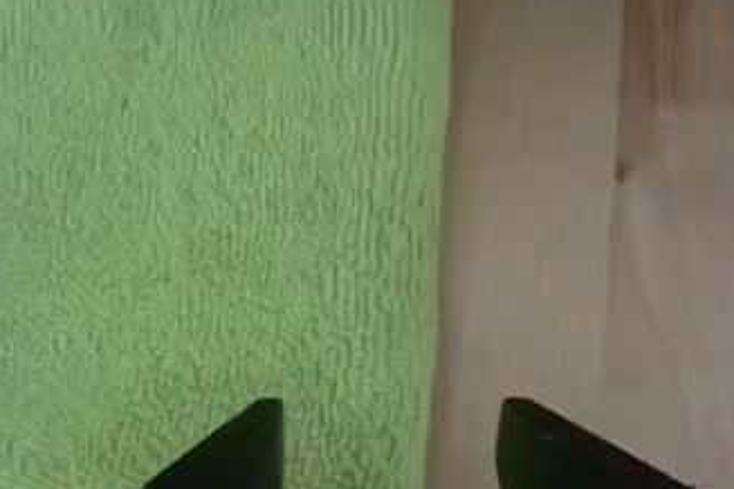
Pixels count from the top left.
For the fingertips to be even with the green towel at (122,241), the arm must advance 2.9 in.
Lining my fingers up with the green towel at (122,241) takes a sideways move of 2.3 in to the left.
